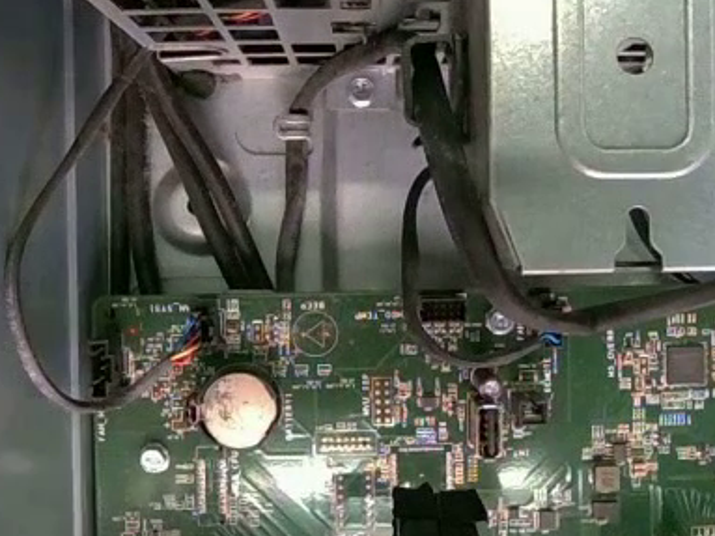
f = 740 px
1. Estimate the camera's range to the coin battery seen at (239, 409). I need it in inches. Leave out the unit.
7.8
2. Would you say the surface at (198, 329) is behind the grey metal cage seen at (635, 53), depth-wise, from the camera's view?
yep
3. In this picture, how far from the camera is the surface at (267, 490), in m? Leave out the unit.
0.205
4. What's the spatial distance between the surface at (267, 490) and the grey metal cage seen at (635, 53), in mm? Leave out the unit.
147
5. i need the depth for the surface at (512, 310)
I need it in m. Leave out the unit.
0.147
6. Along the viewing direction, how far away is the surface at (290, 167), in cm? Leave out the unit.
21.5
